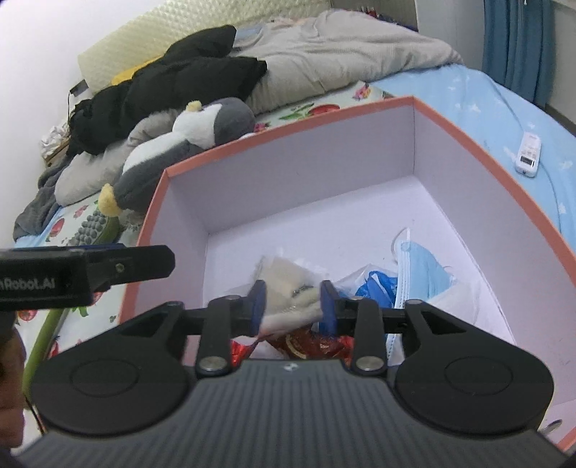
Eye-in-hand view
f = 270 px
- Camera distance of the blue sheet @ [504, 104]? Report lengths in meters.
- ~0.421 m
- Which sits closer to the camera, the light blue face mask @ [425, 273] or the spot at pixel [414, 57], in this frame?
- the light blue face mask @ [425, 273]
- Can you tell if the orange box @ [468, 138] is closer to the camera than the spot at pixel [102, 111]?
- yes
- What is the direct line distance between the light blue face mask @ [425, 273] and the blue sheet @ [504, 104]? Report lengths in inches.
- ~21.4 in
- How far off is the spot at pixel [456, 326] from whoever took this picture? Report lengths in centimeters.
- ~6.8 cm
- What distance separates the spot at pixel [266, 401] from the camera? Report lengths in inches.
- ~1.8 in
